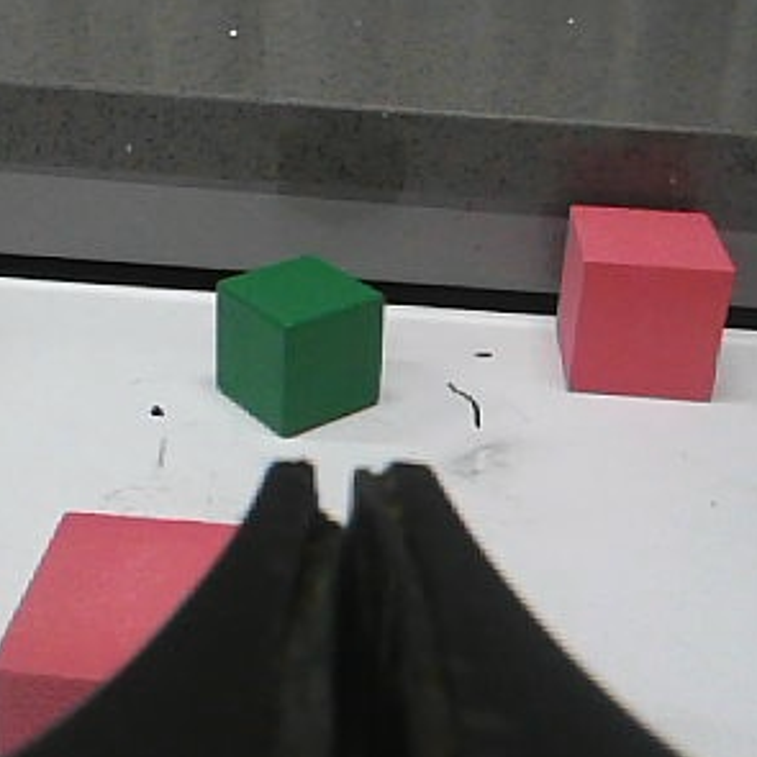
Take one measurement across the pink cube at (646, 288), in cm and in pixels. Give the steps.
True size: about 7.9 cm
Edge pixels: (637, 393), (654, 211)
Size in pixels = sqrt((654 - 637)^2 + (393 - 211)^2) = 183 px
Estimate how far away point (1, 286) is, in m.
0.580
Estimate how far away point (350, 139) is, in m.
0.557
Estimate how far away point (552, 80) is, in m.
0.603
